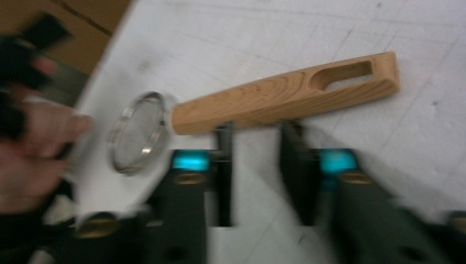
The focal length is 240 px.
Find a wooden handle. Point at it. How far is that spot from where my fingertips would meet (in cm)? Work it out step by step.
Where the fingertips would meet: pixel (251, 145), depth ≈ 11.2 cm
Wooden handle: pixel (288, 96), depth ≈ 10.2 cm
Forward = object depth - fingertip depth = 10.2 - 11.2 = -1.0 cm
Right of the fingertips ≈ 1.5 cm
Down from the fingertips ≈ -2.2 cm
Distance = √(forward² + right² + down²) = √((-1.0)² + 1.5² + (-2.2)²) = 2.8 cm
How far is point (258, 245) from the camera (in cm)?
10.4
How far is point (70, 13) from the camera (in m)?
1.478
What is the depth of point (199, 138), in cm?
15.8
